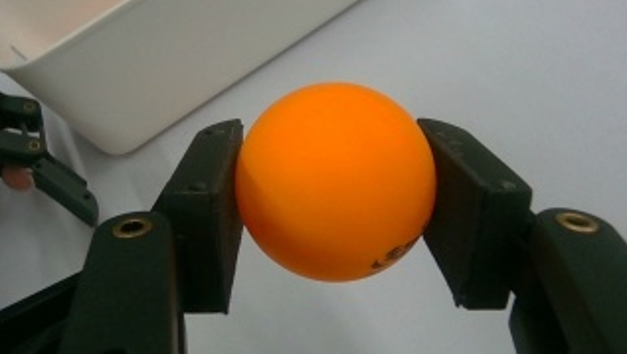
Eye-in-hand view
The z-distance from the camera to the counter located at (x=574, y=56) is 0.257 m.
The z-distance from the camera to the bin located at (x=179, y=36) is 0.239 m.
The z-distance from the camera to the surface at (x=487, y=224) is 0.077 m.
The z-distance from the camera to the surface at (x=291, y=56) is 0.303 m.
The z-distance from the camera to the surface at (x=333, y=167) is 0.082 m.
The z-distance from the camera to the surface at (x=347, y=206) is 0.081 m.
